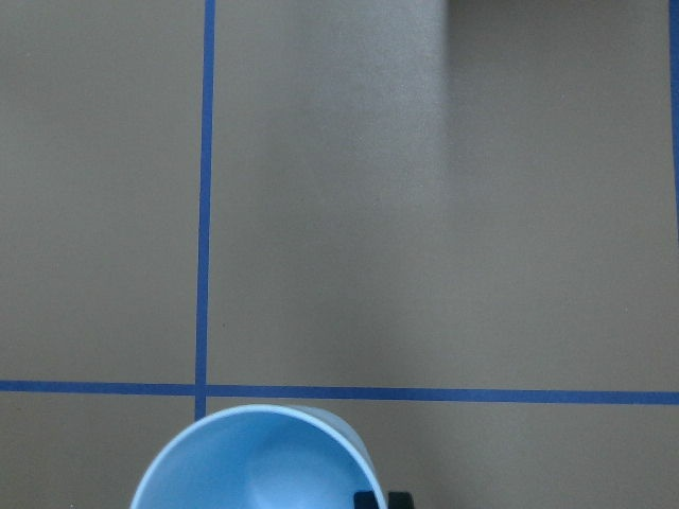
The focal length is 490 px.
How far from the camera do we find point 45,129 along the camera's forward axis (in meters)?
0.467

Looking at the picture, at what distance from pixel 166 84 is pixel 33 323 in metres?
0.255

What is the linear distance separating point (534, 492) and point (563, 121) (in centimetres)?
30.3

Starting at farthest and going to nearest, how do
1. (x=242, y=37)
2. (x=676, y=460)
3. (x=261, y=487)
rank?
(x=242, y=37) > (x=676, y=460) > (x=261, y=487)

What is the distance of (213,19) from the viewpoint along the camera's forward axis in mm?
453

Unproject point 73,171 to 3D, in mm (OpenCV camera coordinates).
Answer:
(-248, -78, 461)

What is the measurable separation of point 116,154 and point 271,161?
148mm

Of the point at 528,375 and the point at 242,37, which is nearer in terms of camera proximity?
the point at 528,375

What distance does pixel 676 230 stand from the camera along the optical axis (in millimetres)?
392

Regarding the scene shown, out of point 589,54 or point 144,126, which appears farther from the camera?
point 144,126

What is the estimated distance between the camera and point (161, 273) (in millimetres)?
443

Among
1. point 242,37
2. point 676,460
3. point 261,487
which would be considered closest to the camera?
point 261,487

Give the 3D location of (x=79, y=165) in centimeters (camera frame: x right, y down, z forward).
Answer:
(-24.3, -8.3, 46.0)

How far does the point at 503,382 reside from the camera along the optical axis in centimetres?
40.1

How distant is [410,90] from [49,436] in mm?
449

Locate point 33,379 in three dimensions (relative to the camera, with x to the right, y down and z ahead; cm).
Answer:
(-28.1, 11.6, 45.2)

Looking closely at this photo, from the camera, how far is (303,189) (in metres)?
0.432

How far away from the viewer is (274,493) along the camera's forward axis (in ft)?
0.765

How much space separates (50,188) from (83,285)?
0.099 metres

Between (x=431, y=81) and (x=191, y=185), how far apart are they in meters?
0.231

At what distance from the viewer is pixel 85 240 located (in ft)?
1.492

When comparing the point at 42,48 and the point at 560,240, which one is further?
the point at 42,48

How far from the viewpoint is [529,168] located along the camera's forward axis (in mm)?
409
